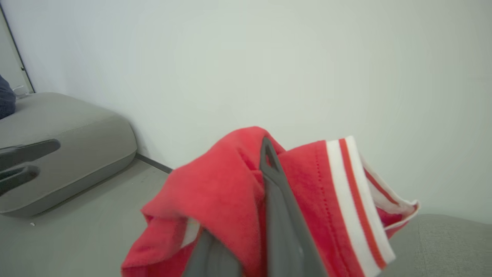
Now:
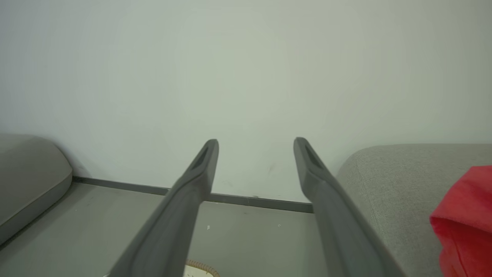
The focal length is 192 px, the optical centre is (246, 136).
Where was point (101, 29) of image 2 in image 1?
[196, 40]
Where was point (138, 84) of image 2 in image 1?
[214, 92]
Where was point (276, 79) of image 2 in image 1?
[351, 119]
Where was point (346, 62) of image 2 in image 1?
[437, 121]
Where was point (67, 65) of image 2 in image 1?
[158, 63]
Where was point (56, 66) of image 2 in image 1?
[149, 61]
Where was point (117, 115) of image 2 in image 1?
[187, 114]
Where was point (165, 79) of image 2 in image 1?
[239, 94]
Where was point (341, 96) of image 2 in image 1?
[422, 153]
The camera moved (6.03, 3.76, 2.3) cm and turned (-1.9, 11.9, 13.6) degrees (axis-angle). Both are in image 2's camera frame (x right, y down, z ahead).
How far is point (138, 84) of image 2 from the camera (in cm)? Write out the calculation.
Match in image 1: (214, 92)
Lens distortion: small
Without the rotation = (214, 92) rotated by (1.9, -11.9, -13.6) degrees = (160, 97)
Parallax in x = 160 - 138 = 22 px
Pixels from centre = 160 - 246 = -86 px
Depth = (focal length * move right - pixels from centre * move ahead) / parallax = (192 * 6.03 - (-86) * 2.3) / 22 = (1157.76 - (-197.8)) / 22 = 1355.56 / 22 = 61.6 cm
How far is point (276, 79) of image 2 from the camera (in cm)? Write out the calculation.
Match in image 1: (351, 119)
Lens distortion: small
Without the rotation = (351, 119) rotated by (1.9, -11.9, -13.6) degrees = (298, 96)
Parallax in x = 298 - 276 = 22 px
Pixels from centre = 298 - 246 = 52 px
Depth = (focal length * move right - pixels from centre * move ahead) / parallax = (192 * 6.03 - 52 * 2.3) / 22 = (1157.76 - 119.6) / 22 = 1038.16 / 22 = 47.2 cm
